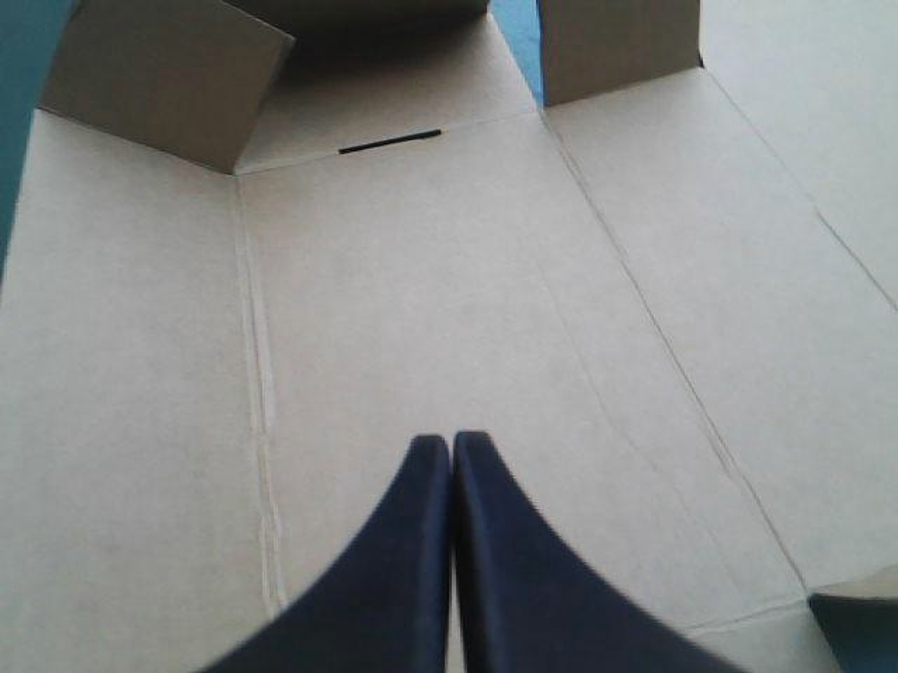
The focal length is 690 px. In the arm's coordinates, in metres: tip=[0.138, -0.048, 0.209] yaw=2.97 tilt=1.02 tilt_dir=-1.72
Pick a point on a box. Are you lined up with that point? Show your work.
Box: at (421, 281)
Going straight down, the gripper lands at: (470, 663)
Offset right in the picture ≈ -0.016 m
Offset up in the picture ≈ 0.170 m
Picture right, in the arm's axes = (cos(yaw), sin(yaw)) = (cos(2.97), sin(2.97)) = (-0.985, 0.171)
Picture up, in the arm's axes = (-sin(yaw), cos(yaw)) = (-0.171, -0.985)
Move = offset right × picture right + offset up × picture up = -0.016 × (-0.985, 0.171) + 0.170 × (-0.171, -0.985) = (-0.013, -0.170) m
Goal = tip + move = (0.138, -0.048) + (-0.013, -0.170) = (0.125, -0.218) m
Distance to move = √((-0.013)² + (-0.170)²) = 0.170 m
Lined up (within 0.02 m)? 0.170 ≥ 0.02, so no
